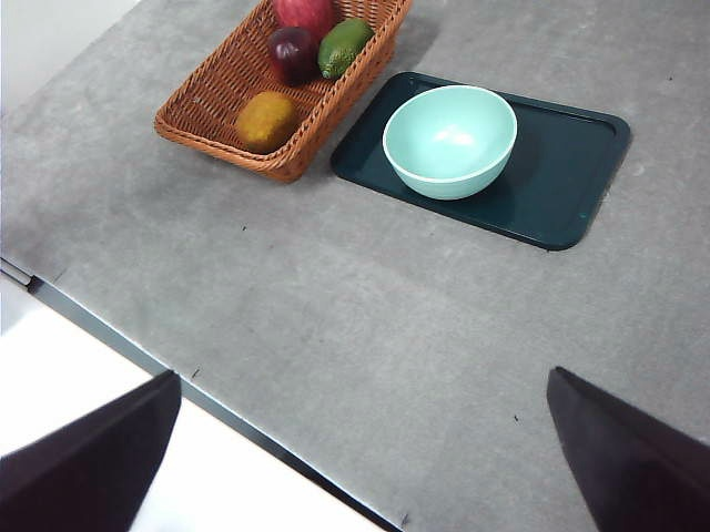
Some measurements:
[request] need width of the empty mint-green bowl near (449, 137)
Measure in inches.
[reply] 5in.
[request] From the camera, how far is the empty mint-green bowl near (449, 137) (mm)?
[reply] 506mm.
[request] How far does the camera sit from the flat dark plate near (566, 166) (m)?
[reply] 0.47m.
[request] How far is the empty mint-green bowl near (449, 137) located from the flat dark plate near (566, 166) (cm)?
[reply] 11cm.
